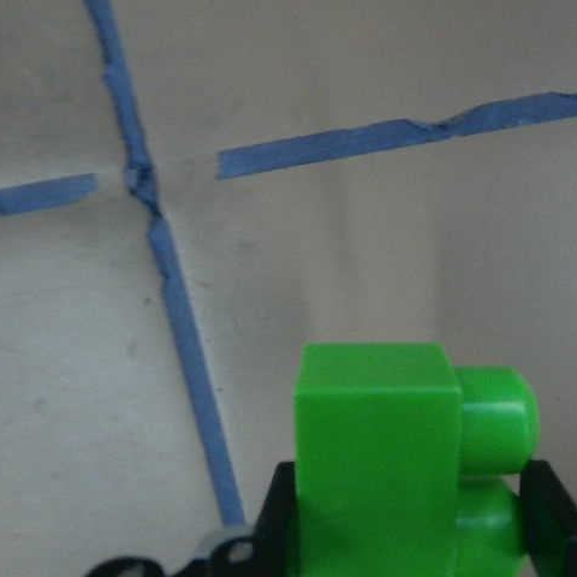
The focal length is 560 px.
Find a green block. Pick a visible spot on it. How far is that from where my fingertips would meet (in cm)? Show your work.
Where the fingertips would meet: at (411, 489), depth ≈ 16.0 cm
Green block: at (393, 423), depth ≈ 12.8 cm
Ahead = object depth − fingertip depth = 12.8 − 16.0 = -3.2 cm
Right of the fingertips ≈ -0.6 cm
Down from the fingertips ≈ -2.7 cm
Total distance = √(ahead² + right² + down²) = √((-3.2)² + (-0.6)² + (-2.7)²) = 4.2 cm
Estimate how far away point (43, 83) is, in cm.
20.1
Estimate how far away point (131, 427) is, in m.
0.233
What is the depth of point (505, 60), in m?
0.202
